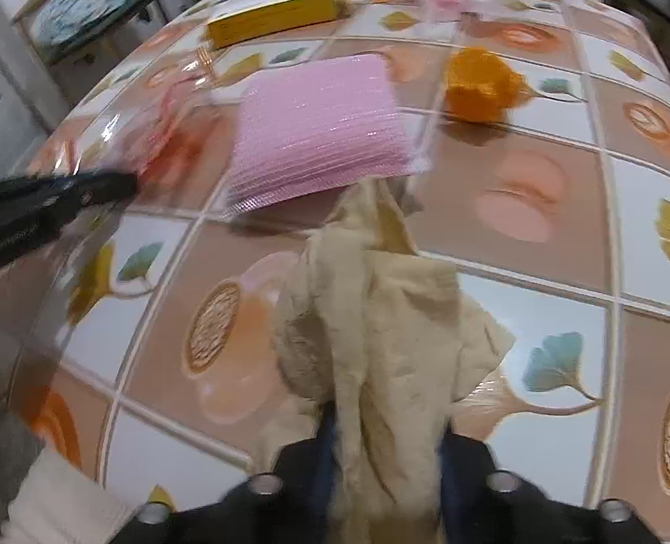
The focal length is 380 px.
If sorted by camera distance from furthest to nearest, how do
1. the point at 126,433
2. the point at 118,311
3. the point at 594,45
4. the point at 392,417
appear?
the point at 594,45 > the point at 118,311 > the point at 126,433 > the point at 392,417

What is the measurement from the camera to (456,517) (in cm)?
6.6

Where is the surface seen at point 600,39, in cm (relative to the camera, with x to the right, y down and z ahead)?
(23.5, -23.4, 24.1)

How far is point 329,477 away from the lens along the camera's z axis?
84 millimetres

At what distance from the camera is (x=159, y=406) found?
0.140 metres

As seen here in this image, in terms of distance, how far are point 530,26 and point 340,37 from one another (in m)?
0.170

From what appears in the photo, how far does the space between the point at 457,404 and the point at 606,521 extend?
0.231ft

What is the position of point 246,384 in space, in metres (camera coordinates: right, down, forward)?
(-0.035, 0.042, 0.137)

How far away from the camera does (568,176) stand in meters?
0.161

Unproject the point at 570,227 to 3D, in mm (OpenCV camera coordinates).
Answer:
(104, -23, 146)

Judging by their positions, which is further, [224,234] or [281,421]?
[224,234]

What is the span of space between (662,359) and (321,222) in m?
0.160

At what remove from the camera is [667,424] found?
0.094 m

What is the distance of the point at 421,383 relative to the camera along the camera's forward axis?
0.338ft

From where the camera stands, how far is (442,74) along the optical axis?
0.220 m

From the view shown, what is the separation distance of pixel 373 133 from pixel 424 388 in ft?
0.336

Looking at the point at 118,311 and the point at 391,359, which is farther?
the point at 118,311

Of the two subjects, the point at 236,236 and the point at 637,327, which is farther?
the point at 236,236

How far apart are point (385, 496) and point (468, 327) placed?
0.210ft

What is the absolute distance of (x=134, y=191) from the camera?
20.4 centimetres

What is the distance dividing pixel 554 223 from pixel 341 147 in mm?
99

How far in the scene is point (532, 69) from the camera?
0.216 meters

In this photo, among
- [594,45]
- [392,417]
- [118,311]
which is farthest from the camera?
[594,45]
